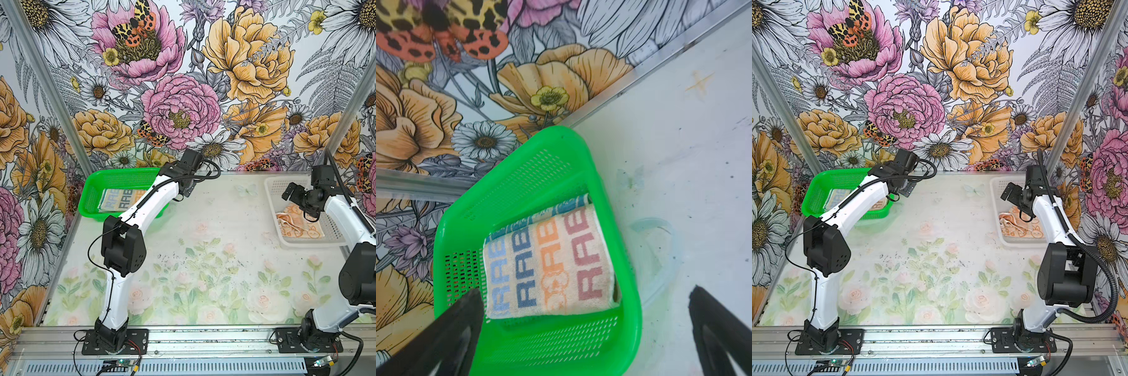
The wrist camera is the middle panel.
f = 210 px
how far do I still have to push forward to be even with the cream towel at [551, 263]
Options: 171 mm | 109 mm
171 mm
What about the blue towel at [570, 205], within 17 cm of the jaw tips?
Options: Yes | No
No
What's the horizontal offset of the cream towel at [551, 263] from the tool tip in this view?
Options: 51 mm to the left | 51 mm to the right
51 mm to the left
